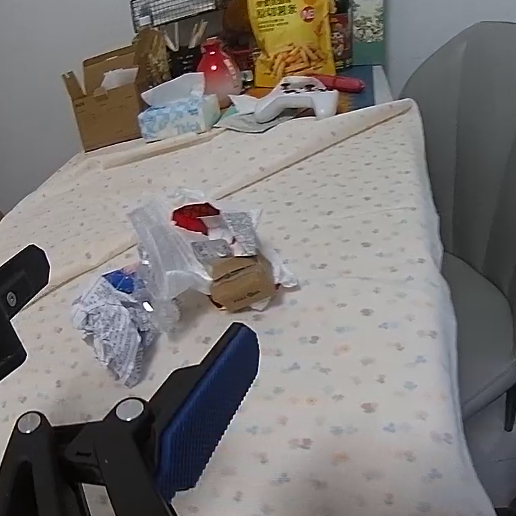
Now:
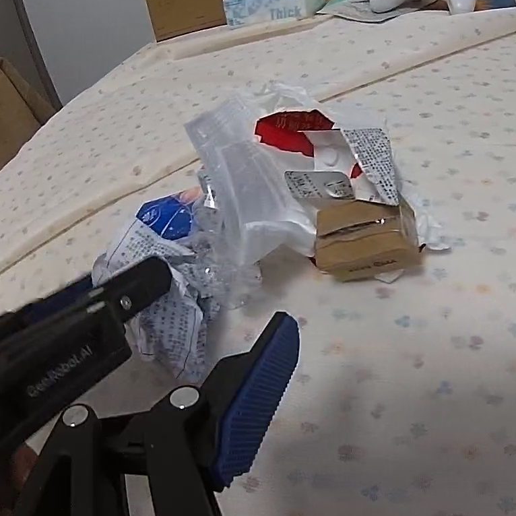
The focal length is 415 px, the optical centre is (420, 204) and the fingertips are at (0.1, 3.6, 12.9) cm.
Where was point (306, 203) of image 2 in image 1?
[204, 262]
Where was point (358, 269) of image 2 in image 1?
[239, 300]
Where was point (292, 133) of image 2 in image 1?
[194, 219]
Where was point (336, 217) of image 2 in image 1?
[222, 268]
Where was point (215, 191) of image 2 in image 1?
[147, 254]
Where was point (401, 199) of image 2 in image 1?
[259, 252]
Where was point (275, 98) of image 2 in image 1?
[183, 198]
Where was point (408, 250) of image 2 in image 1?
[265, 282]
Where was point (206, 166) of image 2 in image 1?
[140, 240]
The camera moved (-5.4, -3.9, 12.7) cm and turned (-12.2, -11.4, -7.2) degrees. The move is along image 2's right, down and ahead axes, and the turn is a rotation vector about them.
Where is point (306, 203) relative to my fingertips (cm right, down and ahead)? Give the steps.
In image 1: (204, 262)
Lens distortion: too large to triangulate
Depth ≈ 21.2 cm
Right of the camera ≈ -6.0 cm
Down from the camera ≈ -0.1 cm
Offset = (right, down, depth) - fingertips = (-6.0, -0.1, 21.2) - (0.1, 3.6, 12.9) = (-6.1, -3.7, 8.3) cm
Between the fingers? no
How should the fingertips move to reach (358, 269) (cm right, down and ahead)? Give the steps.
In image 1: (239, 300)
Lens distortion: too large to triangulate
Depth ≈ 20.8 cm
Right of the camera = (x - centre x) · depth / focal length = (358 - 420) · 20.8 / 415 = -3.1 cm
Down from the camera = (y - centre y) · depth / focal length = (269 - 204) · 20.8 / 415 = 3.3 cm
Offset = (right, down, depth) - fingertips = (-3.1, 3.3, 20.8) - (0.1, 3.6, 12.9) = (-3.2, -0.3, 7.9) cm
Between the fingers? no
